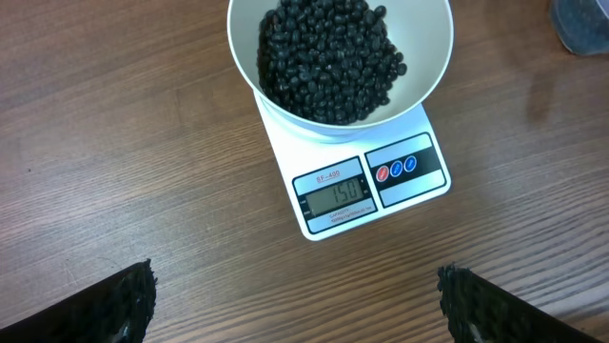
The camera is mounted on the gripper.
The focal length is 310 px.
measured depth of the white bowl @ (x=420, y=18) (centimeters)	26.0
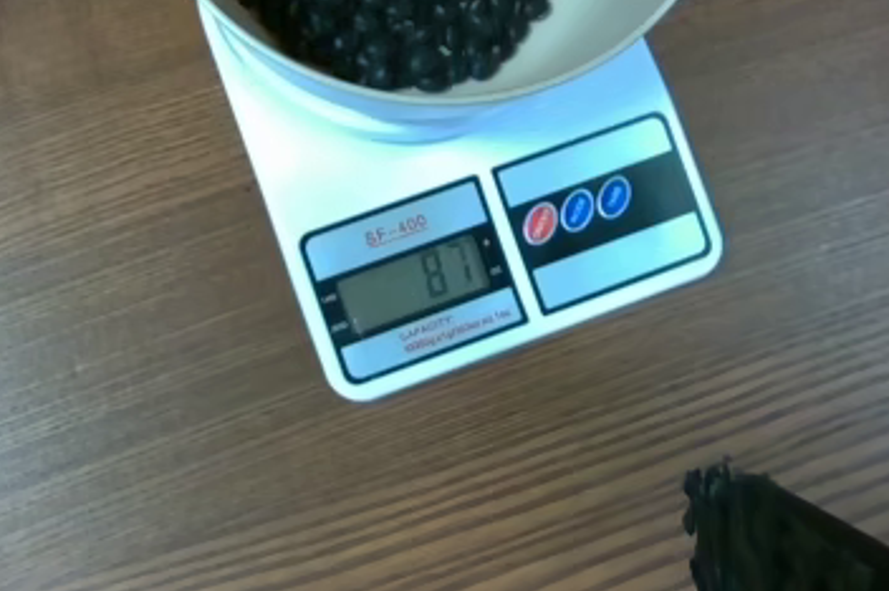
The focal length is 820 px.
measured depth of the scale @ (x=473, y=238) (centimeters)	29.1
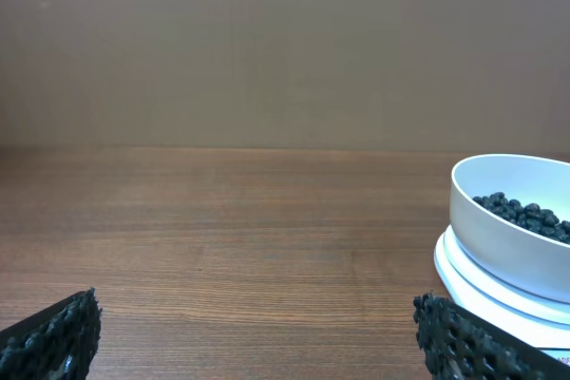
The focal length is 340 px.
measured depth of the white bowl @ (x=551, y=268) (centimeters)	23.8
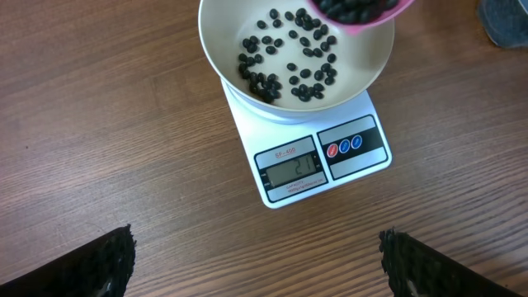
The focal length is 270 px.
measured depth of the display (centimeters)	29.0
